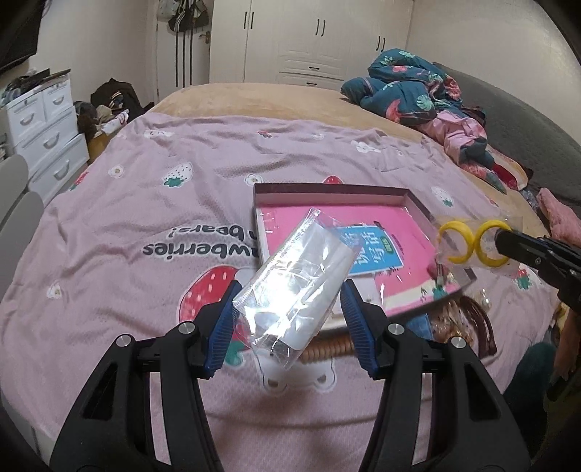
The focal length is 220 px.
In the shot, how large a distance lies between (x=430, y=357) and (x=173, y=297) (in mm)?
238

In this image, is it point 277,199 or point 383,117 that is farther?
point 383,117

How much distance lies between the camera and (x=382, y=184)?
0.447 meters

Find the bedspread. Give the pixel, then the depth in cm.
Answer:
(145, 188), 32.3 cm

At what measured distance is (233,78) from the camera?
6.699 ft

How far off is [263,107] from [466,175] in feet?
2.922

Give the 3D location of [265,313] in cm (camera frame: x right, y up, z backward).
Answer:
(-1.2, -3.9, -10.1)

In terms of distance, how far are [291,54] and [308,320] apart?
8.983 feet

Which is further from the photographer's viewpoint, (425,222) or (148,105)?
(148,105)

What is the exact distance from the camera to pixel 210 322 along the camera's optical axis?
0.268 feet

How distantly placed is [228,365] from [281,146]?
44.3 cm

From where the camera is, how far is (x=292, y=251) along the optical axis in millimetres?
122

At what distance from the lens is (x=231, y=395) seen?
0.153m

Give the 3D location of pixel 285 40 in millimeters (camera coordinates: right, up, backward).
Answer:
(-47, 2101, -1801)

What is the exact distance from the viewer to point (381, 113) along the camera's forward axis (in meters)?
1.072

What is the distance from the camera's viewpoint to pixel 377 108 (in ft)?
3.547

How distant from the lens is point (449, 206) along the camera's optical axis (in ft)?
1.410

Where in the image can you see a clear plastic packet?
[296,287]

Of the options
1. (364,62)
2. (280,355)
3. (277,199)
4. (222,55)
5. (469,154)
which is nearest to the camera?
(280,355)

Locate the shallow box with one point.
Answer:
[414,203]

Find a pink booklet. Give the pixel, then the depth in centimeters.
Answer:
(392,232), 34.5 centimeters
